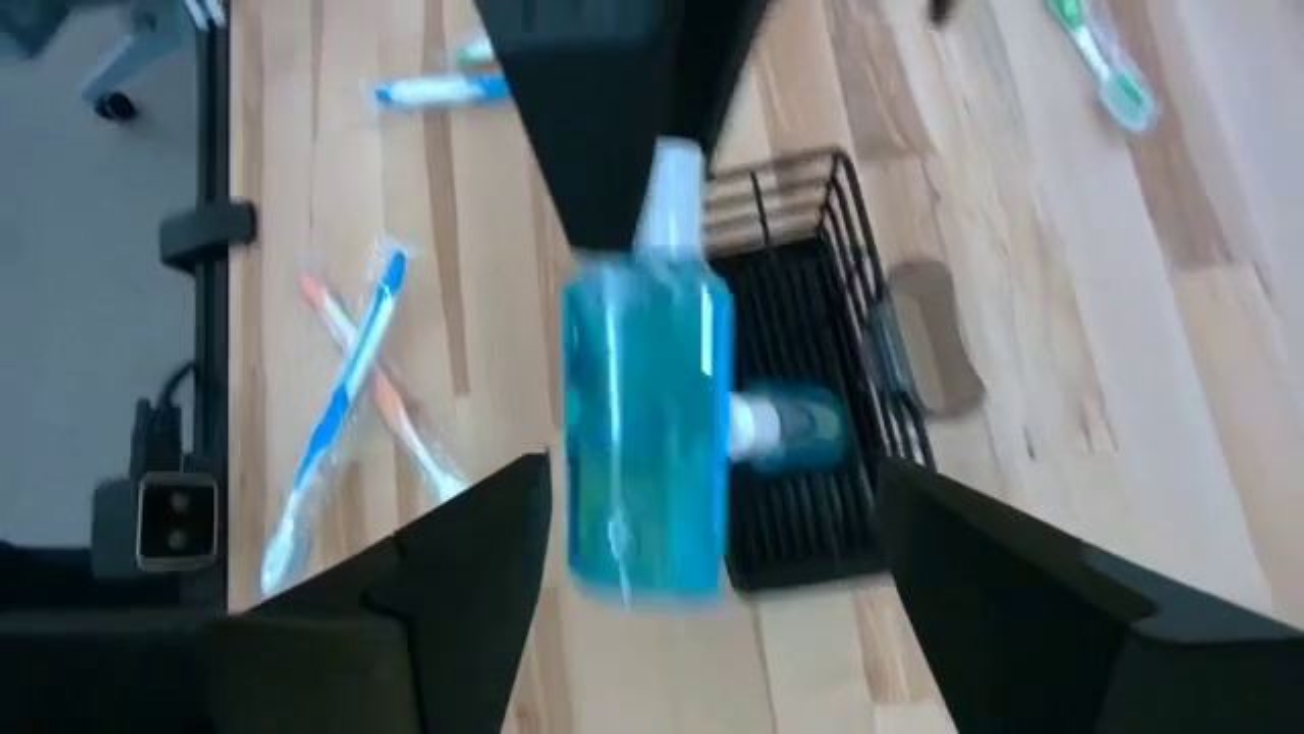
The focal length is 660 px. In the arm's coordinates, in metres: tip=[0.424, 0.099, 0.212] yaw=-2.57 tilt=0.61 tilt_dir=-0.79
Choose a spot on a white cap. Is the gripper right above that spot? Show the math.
White cap: pixel (667, 235)
Spot straight below the gripper: (722, 489)
Gap right in the picture ≈ -0.009 m
Gap up in the picture ≈ 0.044 m
Picture right, in the arm's axes = (cos(yaw), sin(yaw)) = (cos(-2.57), sin(-2.57)) = (-0.841, -0.541)
Picture up, in the arm's axes = (-sin(yaw), cos(yaw)) = (0.541, -0.841)
Move = gap right × picture right + gap up × picture up = -0.009 × (-0.841, -0.541) + 0.044 × (0.541, -0.841) = (0.031, -0.032) m
New position = tip + move = (0.424, 0.099) + (0.031, -0.032) = (0.455, 0.067) m
Distance to move = √(0.031² + (-0.032)²) = 0.045 m
Lined up (within 0.02 m)? 0.045 ≥ 0.02, so no
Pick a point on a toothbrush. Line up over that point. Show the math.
Toothbrush: pixel (1129, 102)
Spot straight below the gripper: (722, 489)
Gap right in the picture ≈ 0.198 m
Gap up in the picture ≈ 0.196 m
Picture right, in the arm's axes = (cos(yaw), sin(yaw)) = (cos(-2.57), sin(-2.57)) = (-0.841, -0.541)
Picture up, in the arm's axes = (-sin(yaw), cos(yaw)) = (0.541, -0.841)
Move = gap right × picture right + gap up × picture up = 0.198 × (-0.841, -0.541) + 0.196 × (0.541, -0.841) = (-0.060, -0.272) m
New position = tip + move = (0.424, 0.099) + (-0.060, -0.272) = (0.364, -0.173) m
Distance to move = √((-0.060)² + (-0.272)²) = 0.279 m
Already lined up (within 0.02 m)? 0.279 ≥ 0.02, so no
